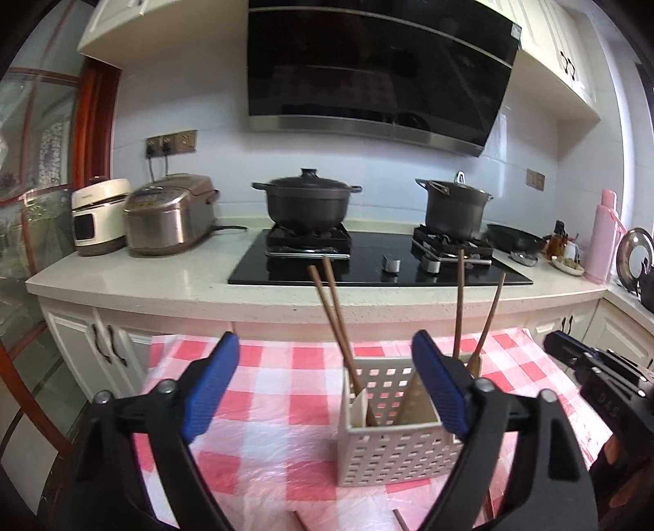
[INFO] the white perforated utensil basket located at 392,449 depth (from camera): 16.5 cm
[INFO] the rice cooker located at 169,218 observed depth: 56.6 cm
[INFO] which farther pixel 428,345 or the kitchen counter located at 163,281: The kitchen counter located at 163,281
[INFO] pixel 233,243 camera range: 74.0 cm
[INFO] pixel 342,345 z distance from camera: 21.1 cm
